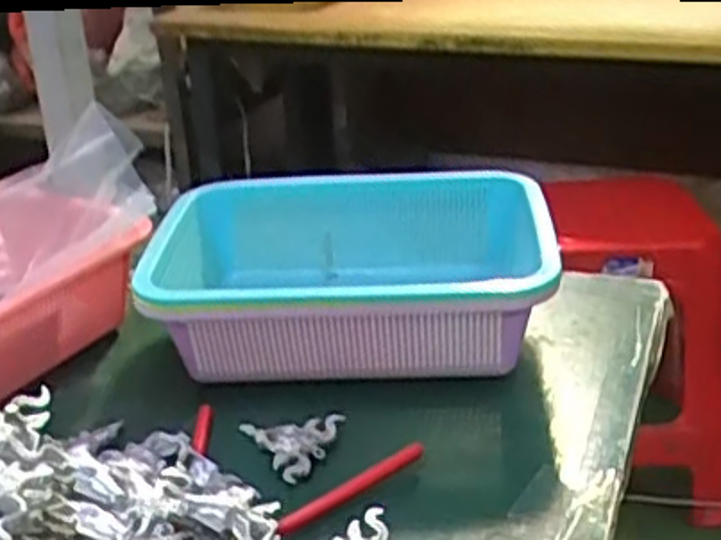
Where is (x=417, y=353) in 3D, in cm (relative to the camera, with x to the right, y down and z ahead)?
(3.5, 5.1, 61.3)

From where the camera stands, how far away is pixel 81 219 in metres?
0.706

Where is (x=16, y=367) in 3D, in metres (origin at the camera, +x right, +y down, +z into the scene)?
(-0.217, 0.062, 0.623)

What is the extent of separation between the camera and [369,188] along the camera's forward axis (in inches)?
28.25

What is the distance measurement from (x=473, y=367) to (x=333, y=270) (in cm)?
15.8

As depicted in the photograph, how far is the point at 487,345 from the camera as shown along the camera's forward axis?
601 mm

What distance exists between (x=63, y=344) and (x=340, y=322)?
198 millimetres

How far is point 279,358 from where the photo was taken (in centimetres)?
61.6

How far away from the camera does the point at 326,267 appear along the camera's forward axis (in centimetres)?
72.9

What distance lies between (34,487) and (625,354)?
39.9cm

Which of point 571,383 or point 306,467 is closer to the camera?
point 306,467

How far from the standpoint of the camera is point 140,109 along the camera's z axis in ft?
5.994

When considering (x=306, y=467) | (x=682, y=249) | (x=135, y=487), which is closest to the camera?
(x=135, y=487)

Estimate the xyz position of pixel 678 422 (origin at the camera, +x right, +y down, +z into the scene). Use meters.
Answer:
(0.463, 0.223, 1.452)

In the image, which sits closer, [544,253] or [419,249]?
[544,253]

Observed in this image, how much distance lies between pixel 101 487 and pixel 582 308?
0.377 m

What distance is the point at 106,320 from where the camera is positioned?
0.690 meters

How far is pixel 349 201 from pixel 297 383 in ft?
0.508

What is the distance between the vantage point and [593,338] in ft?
2.253

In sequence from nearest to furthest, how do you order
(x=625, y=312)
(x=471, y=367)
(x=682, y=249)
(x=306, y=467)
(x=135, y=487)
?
1. (x=135, y=487)
2. (x=306, y=467)
3. (x=471, y=367)
4. (x=625, y=312)
5. (x=682, y=249)

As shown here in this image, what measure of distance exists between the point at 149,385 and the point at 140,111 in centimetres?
126.4

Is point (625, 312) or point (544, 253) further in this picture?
point (625, 312)

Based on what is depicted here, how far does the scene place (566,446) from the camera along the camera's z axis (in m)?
0.771
